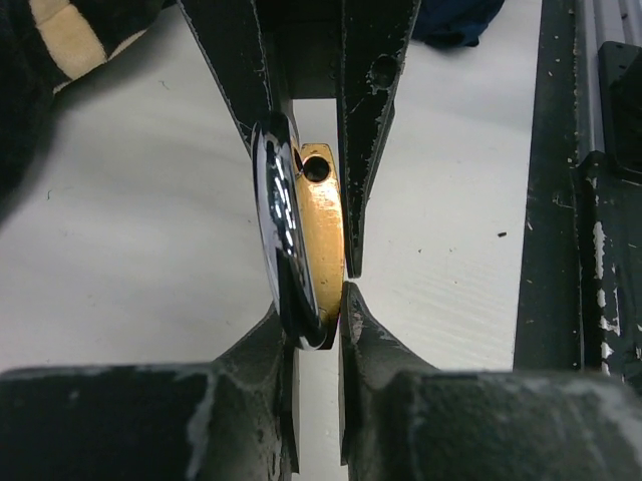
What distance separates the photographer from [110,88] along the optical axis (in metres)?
0.33

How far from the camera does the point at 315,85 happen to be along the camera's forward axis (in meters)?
0.16

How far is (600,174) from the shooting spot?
291 mm

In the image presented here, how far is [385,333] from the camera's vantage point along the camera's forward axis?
9.5 centimetres

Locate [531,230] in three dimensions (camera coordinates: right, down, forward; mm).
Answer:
(148, -6, 282)

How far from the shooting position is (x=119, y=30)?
293 millimetres

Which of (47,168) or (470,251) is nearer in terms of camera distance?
(470,251)

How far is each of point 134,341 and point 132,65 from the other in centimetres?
26.6

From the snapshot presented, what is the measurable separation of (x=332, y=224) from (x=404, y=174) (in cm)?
17.6

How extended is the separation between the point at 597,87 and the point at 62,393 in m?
0.46

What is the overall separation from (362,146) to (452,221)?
0.522ft

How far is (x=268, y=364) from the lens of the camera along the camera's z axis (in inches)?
2.98

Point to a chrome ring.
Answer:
[276, 221]

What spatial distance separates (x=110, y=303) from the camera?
0.22m

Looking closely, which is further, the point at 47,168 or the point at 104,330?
the point at 47,168

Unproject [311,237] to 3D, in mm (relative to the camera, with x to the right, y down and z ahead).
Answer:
(-5, -1, 121)

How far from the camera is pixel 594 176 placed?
0.954ft

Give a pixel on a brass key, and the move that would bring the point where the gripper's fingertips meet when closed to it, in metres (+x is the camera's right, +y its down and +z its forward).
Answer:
(321, 242), offset (0.001, -0.019, -0.028)
